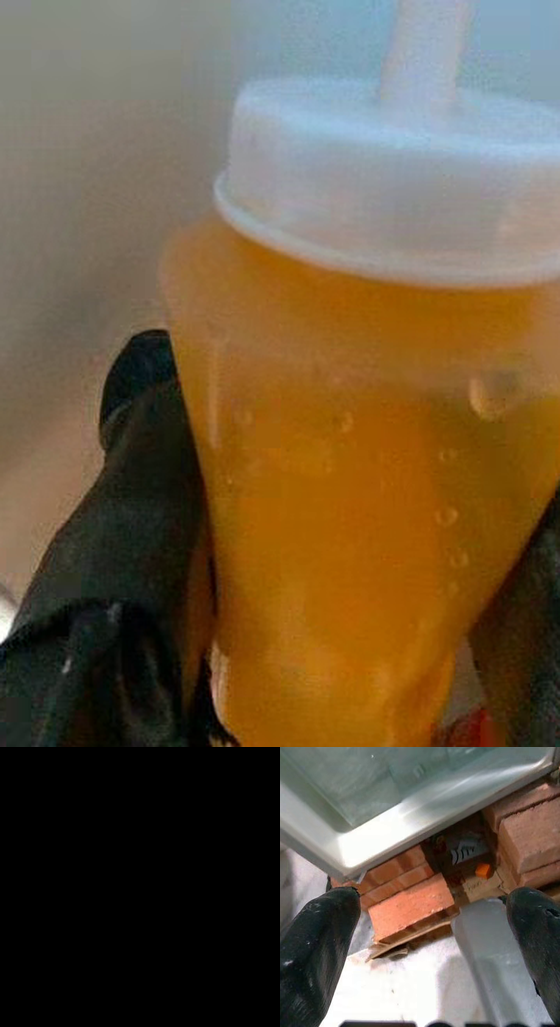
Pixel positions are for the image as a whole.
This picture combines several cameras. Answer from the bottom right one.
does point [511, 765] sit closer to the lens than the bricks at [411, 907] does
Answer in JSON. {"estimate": true}
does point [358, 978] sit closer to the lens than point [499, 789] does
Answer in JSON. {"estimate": false}
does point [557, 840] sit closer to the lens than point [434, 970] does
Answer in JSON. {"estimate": true}
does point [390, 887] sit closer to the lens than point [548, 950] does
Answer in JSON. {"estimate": false}
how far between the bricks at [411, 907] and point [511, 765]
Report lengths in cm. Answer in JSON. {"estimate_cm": 34.5}
